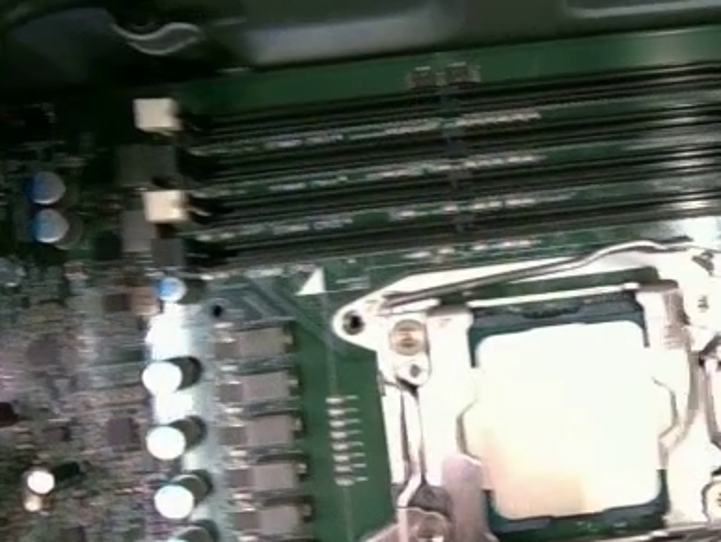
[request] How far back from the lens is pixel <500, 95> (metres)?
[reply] 0.176 m
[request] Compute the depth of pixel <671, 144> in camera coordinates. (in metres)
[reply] 0.171 m
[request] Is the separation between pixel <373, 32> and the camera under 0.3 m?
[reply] yep
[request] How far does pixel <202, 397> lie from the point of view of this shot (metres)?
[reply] 0.180 m
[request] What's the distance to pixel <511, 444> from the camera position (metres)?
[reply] 0.166 m
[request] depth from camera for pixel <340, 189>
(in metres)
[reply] 0.178 m
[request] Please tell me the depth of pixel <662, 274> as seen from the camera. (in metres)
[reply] 0.169 m
